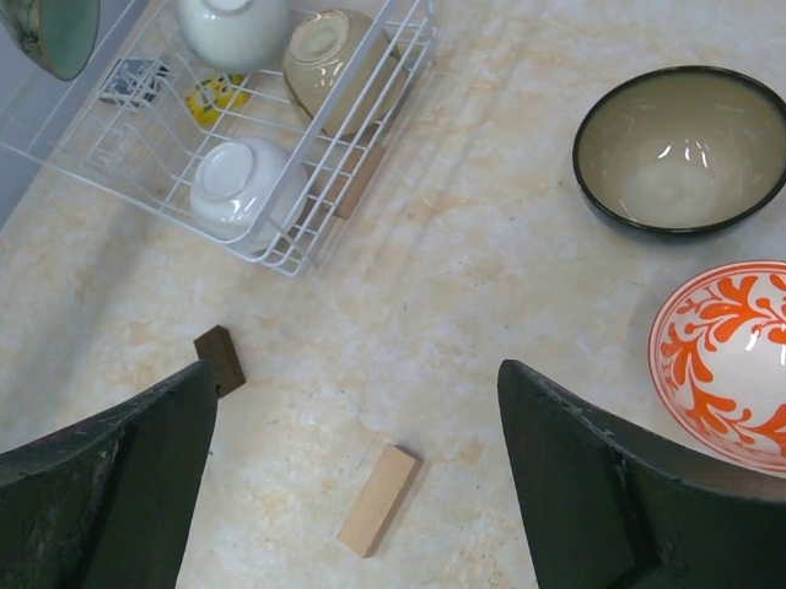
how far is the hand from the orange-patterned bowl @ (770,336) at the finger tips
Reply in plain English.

Right now, the orange-patterned bowl @ (770,336) is 29.4 centimeters from the gripper tips.

